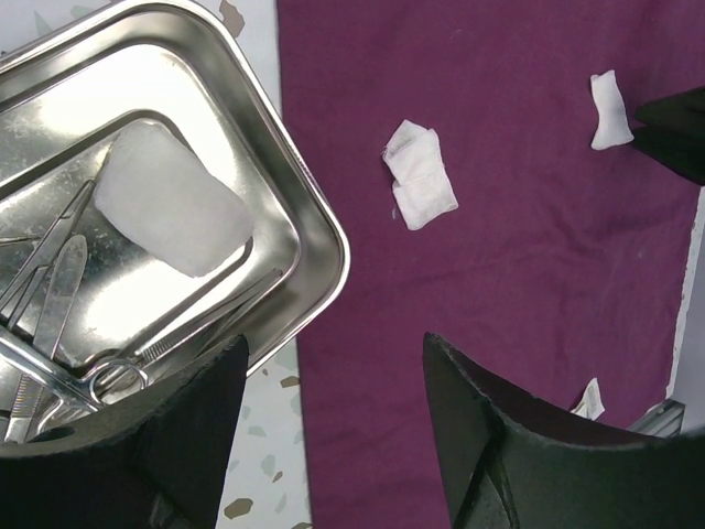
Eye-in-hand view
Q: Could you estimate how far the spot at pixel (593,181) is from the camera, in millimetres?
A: About 426mm.
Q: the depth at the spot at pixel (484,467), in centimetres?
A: About 8.2cm.
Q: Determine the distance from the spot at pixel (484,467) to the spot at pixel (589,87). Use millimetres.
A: About 416mm.
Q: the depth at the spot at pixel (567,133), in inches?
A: About 15.2in.
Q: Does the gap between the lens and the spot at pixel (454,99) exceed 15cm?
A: Yes.
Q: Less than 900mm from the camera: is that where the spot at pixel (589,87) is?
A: Yes.
